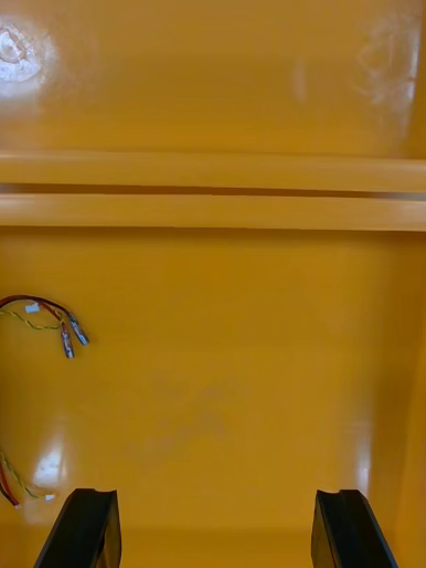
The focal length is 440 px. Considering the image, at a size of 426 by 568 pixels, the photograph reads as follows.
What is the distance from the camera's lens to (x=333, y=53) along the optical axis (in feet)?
0.81

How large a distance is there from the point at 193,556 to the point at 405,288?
0.25 metres

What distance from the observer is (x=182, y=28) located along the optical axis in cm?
24.4

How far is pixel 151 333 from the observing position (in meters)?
0.28

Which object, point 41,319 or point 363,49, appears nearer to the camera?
point 363,49

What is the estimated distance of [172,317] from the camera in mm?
281

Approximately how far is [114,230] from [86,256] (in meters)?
0.02

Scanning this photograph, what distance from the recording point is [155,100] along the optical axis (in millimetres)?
253

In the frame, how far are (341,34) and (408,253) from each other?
0.13 m

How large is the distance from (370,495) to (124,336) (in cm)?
21.2

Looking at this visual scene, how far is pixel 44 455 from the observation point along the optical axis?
12.00 inches

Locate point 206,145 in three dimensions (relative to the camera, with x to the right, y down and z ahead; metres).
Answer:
(-0.004, -0.082, 0.258)

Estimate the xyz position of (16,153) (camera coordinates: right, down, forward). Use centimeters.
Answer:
(-9.0, -6.0, 20.1)

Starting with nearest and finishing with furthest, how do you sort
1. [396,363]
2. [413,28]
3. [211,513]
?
[413,28], [396,363], [211,513]

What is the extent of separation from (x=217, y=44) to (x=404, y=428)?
274 mm

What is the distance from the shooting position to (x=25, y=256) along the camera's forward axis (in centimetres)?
27.2

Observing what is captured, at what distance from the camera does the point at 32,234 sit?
0.883 ft

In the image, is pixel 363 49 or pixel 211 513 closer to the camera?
pixel 363 49

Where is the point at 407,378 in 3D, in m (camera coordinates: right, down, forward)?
(0.131, 0.064, 0.290)

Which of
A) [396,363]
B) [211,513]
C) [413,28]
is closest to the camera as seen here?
[413,28]

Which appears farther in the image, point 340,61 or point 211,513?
point 211,513

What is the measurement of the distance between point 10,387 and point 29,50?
8.24 inches

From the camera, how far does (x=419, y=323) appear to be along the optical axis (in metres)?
0.28
